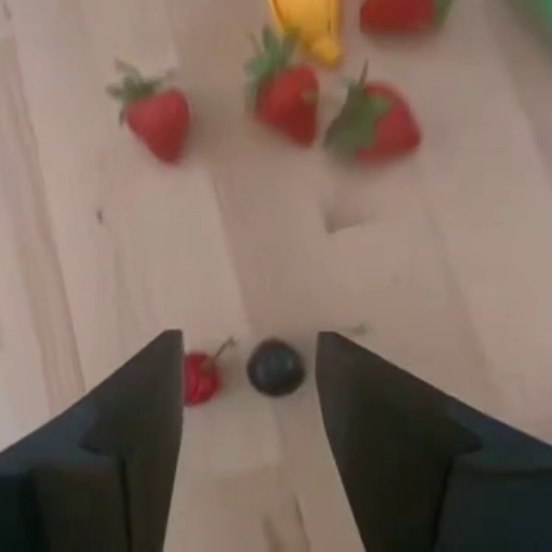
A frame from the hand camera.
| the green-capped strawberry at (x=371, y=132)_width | 0.035 m. |
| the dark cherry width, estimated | 0.025 m. |
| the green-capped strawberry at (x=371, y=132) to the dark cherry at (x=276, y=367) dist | 0.108 m. |
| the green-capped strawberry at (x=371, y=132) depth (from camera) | 0.210 m. |
